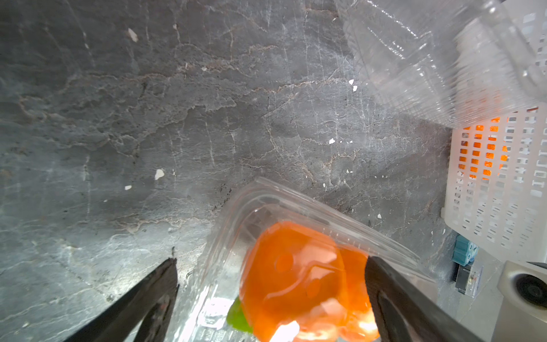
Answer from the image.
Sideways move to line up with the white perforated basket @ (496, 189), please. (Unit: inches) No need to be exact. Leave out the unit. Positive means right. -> 11
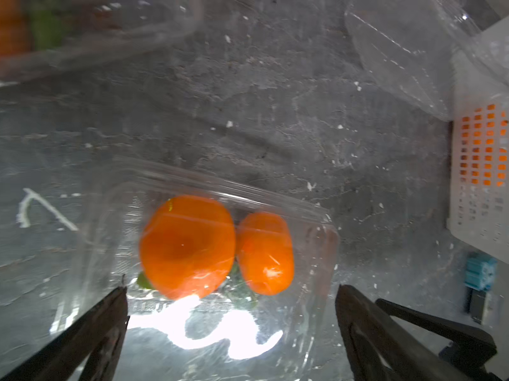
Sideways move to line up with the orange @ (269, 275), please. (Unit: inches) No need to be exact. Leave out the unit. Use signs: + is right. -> 1
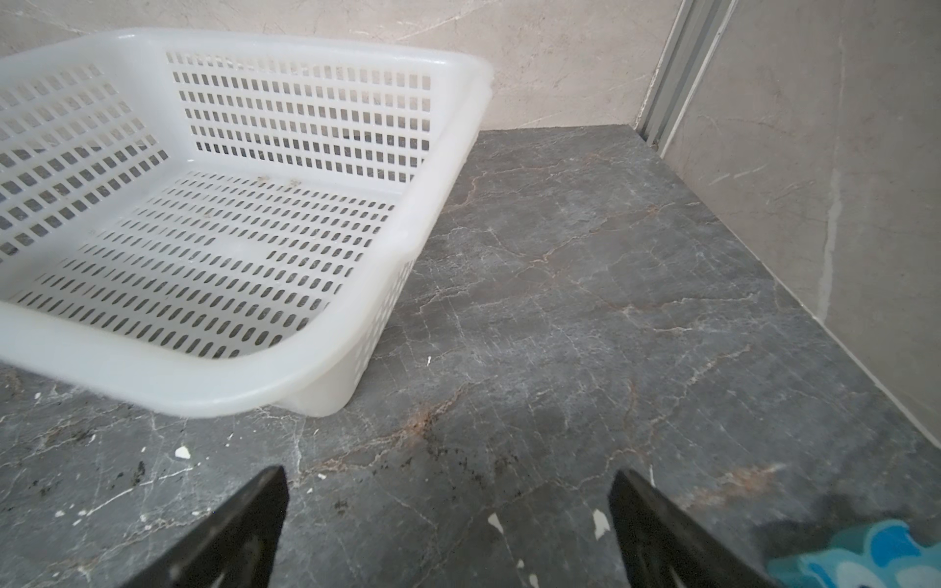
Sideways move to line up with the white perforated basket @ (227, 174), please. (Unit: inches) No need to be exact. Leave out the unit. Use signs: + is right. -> -9
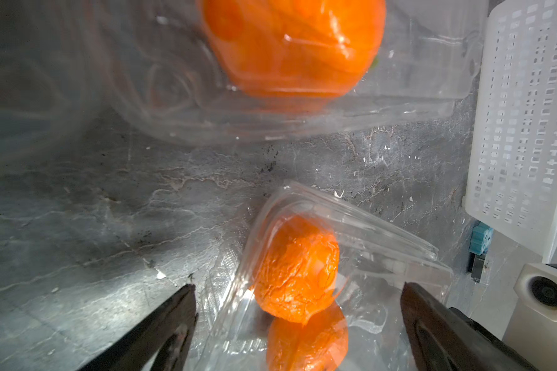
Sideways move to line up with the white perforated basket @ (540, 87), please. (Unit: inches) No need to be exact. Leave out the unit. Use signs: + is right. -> 11
